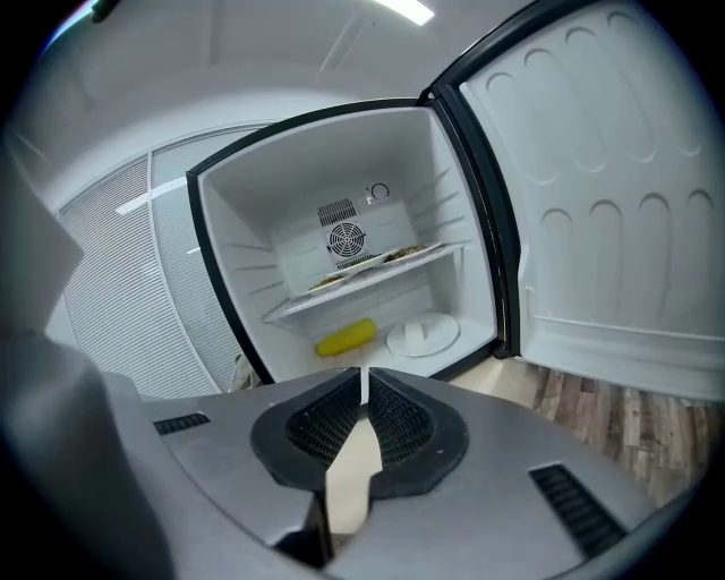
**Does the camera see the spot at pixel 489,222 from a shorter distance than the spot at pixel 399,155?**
Yes.

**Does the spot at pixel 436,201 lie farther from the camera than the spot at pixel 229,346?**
No.

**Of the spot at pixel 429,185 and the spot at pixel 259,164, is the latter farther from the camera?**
No.

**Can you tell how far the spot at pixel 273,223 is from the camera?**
36.7 centimeters.

